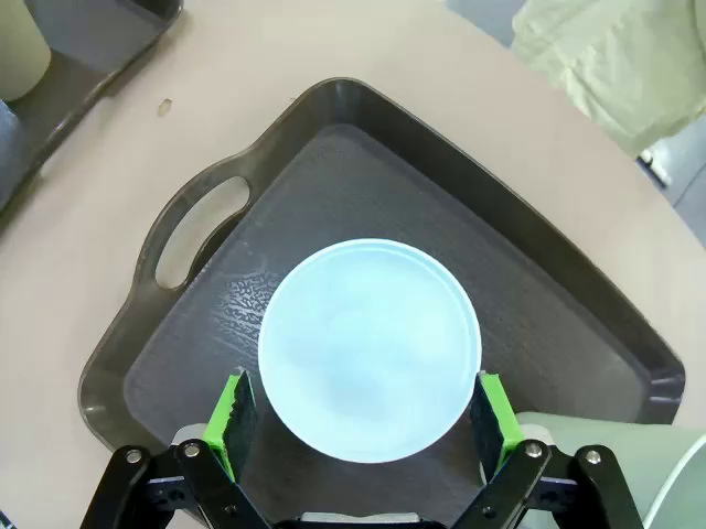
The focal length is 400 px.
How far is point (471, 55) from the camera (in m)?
0.294
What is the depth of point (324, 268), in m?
0.193
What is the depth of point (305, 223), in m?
0.251
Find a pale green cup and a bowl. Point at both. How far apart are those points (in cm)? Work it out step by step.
Pale green cup: at (651, 450), depth ≈ 11.6 cm
Bowl: at (371, 347), depth ≈ 19.4 cm
Gap in the image plane ≈ 11.4 cm
Depth gap = 19.4 - 11.6 = 7.8 cm
Total distance = √(gap in the image plane² + depth gap²) = √(11.4² + 7.8²) = 13.8 cm
